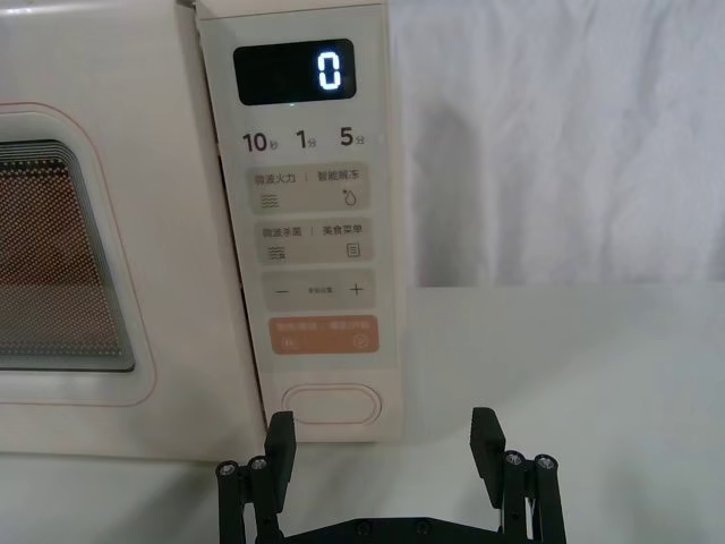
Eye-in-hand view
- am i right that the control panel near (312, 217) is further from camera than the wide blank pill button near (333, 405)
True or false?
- False
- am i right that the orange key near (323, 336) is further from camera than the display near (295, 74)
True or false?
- True
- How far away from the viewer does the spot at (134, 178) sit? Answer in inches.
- 8.5 inches
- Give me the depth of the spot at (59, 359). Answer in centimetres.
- 26.7 centimetres
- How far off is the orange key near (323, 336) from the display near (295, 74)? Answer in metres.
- 0.130 metres
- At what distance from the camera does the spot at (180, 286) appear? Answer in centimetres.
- 23.7 centimetres
